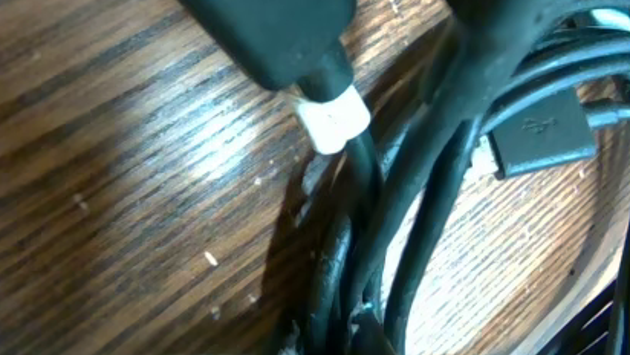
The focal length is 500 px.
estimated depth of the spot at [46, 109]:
7 centimetres
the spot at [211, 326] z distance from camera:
9 centimetres
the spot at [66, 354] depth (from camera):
8 centimetres
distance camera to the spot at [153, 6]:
7 centimetres
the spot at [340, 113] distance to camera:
7 centimetres
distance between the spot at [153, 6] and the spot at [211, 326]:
5 centimetres
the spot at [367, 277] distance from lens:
9 centimetres
